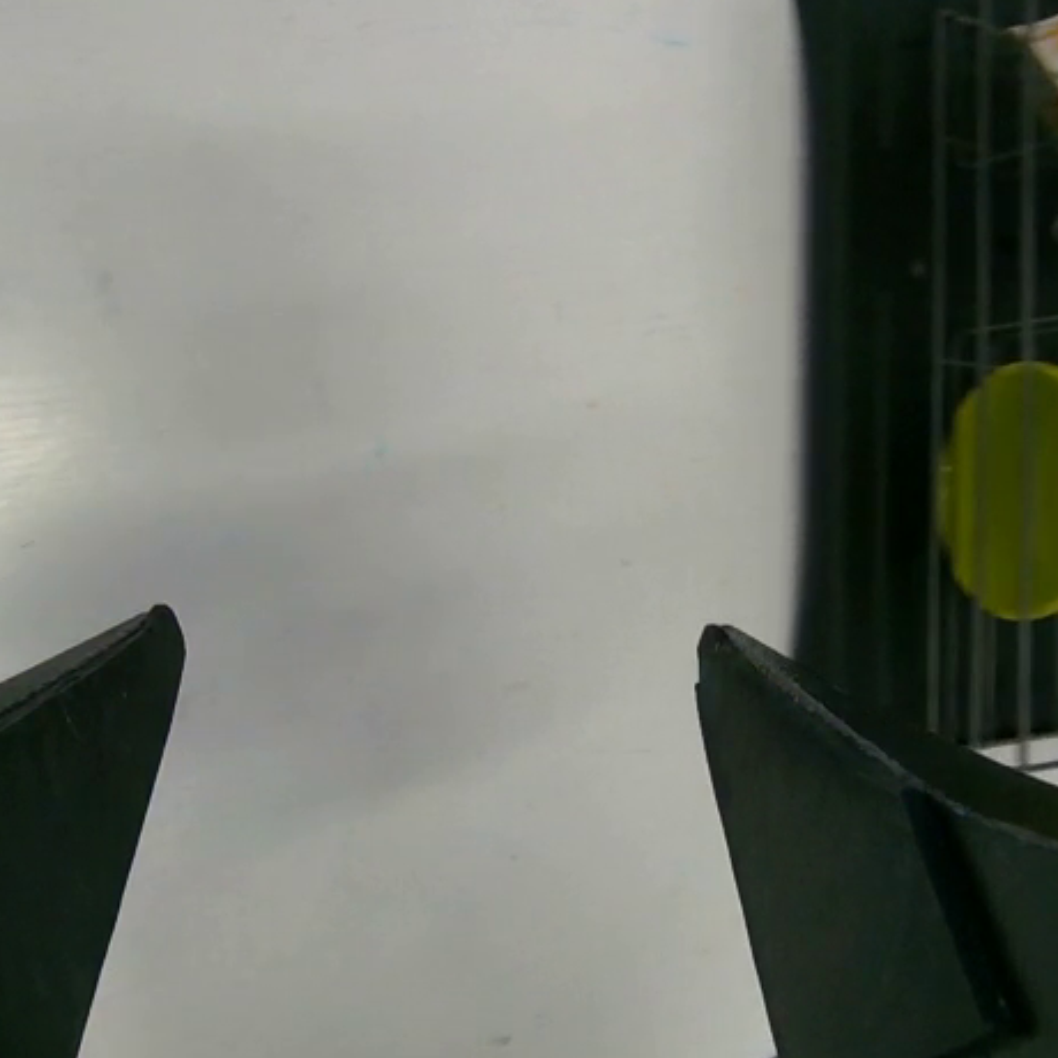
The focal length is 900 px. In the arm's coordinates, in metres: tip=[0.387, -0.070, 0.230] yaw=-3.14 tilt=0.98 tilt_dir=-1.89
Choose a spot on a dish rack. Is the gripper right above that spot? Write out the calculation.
Dish rack: pixel (974, 249)
Where the gripper would land: (217, 589)
Error right in the picture ≈ 0.363 m
Error up in the picture ≈ 0.175 m
Picture right, in the arm's axes = (cos(yaw), sin(yaw)) = (cos(-3.14), sin(-3.14)) = (-1.000, -0.002)
Picture up, in the arm's axes = (-sin(yaw), cos(yaw)) = (0.002, -1.000)
Move = error right · picture right + error up · picture up = 0.363 · (-1.000, -0.002) + 0.175 · (0.002, -1.000) = (-0.363, -0.176) m
New position = tip + move = (0.387, -0.070) + (-0.363, -0.176) = (0.024, -0.246) m
Distance to move = √((-0.363)² + (-0.176)²) = 0.403 m
Lined up (within 0.02 m)? 0.403 ≥ 0.02, so no
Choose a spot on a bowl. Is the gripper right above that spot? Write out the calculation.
Bowl: pixel (1010, 474)
Where the gripper would land: (217, 589)
Error right in the picture ≈ 0.322 m
Error up in the picture ≈ 0.053 m
Picture right, in the arm's axes = (cos(yaw), sin(yaw)) = (cos(-3.14), sin(-3.14)) = (-1.000, -0.002)
Picture up, in the arm's axes = (-sin(yaw), cos(yaw)) = (0.002, -1.000)
Move = error right · picture right + error up · picture up = 0.322 · (-1.000, -0.002) + 0.053 · (0.002, -1.000) = (-0.322, -0.054) m
New position = tip + move = (0.387, -0.070) + (-0.322, -0.054) = (0.065, -0.124) m
Distance to move = √((-0.322)² + (-0.054)²) = 0.326 m
Lined up (within 0.02 m)? 0.326 ≥ 0.02, so no
